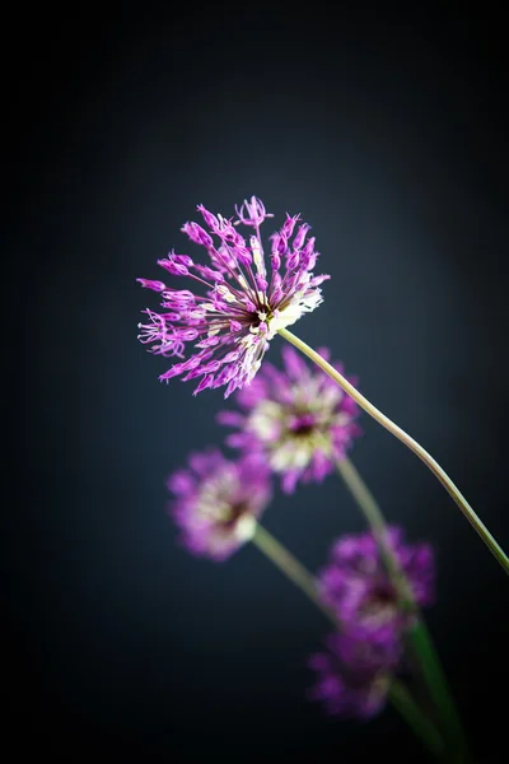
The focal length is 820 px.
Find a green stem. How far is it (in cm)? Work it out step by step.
Location: (406, 597)
Opposite edges: (345, 457), (465, 760)
Apparent size = sqrt((465 - 345)^2 + (760 - 457)^2) = 326 px
Actual size: about 13.3 cm
Depth = focal length * actual size / apparent size = 820 * 13.3 / 326 = 33.5 cm
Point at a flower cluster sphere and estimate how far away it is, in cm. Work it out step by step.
Location: (232, 298)
Opposite edges: (163, 380), (298, 217)
Apparent size = sqrt((298 - 163)^2 + (380 - 217)^2) = 212 px
Actual size: about 6.7 cm
Depth = focal length * actual size / apparent size = 820 * 6.7 / 212 = 25.9 cm
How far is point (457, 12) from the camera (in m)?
0.456
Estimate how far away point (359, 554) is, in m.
0.369
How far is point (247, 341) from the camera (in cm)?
25.3
